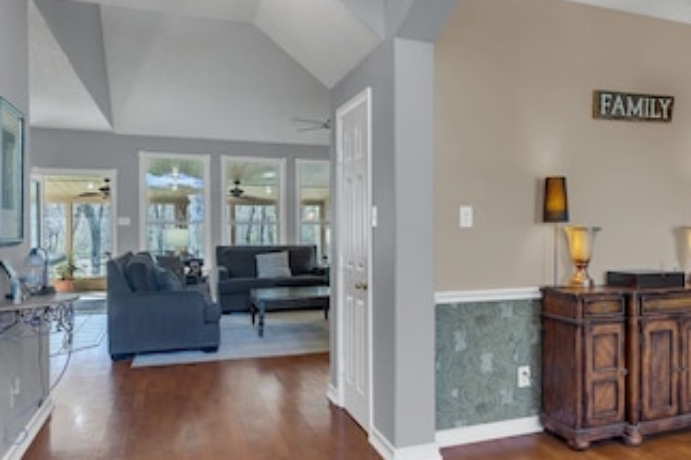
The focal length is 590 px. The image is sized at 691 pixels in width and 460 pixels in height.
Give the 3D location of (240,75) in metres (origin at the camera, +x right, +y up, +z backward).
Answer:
(-1.37, 2.13, -8.41)

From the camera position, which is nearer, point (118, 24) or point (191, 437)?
point (191, 437)

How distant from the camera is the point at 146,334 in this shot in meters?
5.90

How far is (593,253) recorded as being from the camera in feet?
11.8

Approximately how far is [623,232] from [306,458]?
2.43 m

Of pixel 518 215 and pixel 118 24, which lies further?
pixel 118 24

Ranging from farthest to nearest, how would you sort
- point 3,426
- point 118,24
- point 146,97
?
point 146,97, point 118,24, point 3,426

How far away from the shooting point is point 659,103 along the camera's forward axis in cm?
369

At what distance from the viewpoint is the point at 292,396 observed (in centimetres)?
444

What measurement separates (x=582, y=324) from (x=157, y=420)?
9.09 ft

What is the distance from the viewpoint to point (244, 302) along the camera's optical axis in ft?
27.5

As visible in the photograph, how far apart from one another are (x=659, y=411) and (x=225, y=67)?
6.85 m

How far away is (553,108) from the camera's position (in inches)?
138

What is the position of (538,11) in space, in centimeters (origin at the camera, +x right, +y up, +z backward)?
(120, 135, -347)

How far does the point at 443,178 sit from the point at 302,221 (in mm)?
6991

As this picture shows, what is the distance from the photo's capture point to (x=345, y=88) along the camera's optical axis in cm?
401

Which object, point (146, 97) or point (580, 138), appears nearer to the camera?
point (580, 138)

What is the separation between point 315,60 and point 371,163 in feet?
3.56

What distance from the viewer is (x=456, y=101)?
3340 millimetres

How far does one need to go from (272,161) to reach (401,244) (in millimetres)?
7329

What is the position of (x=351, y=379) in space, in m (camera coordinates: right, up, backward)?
(0.07, -0.99, -3.91)

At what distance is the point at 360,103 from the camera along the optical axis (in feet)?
12.0

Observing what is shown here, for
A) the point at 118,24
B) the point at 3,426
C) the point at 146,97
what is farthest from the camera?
the point at 146,97
